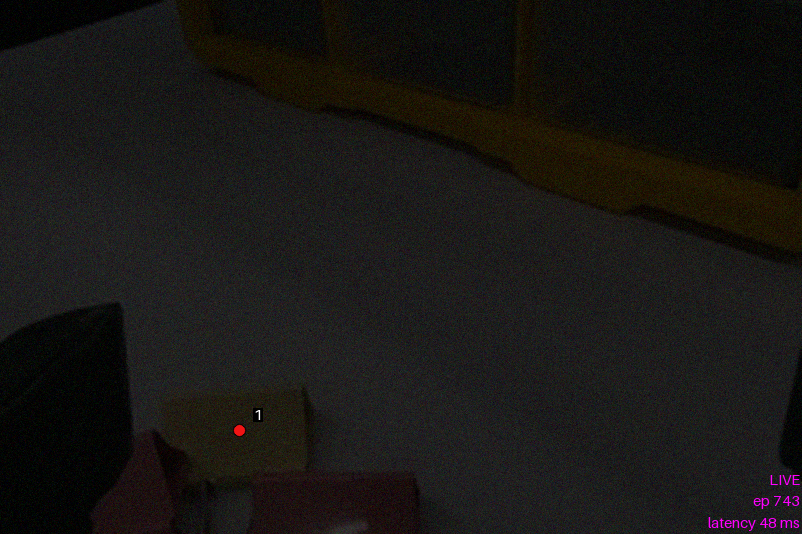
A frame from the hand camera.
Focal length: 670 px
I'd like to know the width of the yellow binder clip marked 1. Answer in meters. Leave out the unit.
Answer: 0.027
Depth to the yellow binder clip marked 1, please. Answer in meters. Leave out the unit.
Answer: 0.190
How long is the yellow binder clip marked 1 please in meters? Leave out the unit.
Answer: 0.040
